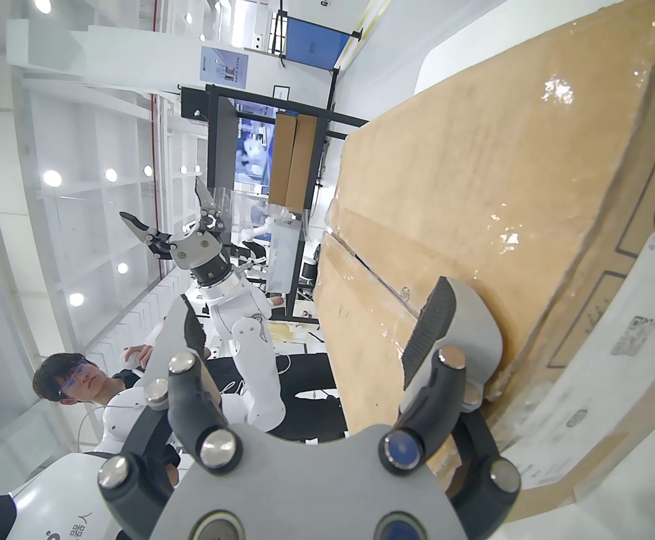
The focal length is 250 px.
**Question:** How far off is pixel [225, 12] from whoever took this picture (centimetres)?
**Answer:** I'd estimate 445.5cm.

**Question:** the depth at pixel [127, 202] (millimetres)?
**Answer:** Somewhere near 4337mm.

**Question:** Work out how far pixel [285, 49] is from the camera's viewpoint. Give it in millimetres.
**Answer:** 2771mm.

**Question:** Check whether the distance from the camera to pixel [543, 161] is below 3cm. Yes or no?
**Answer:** No.

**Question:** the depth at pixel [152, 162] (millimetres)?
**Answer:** I'd say 4943mm.

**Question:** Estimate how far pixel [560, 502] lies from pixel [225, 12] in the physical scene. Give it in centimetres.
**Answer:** Roughly 697.5cm.

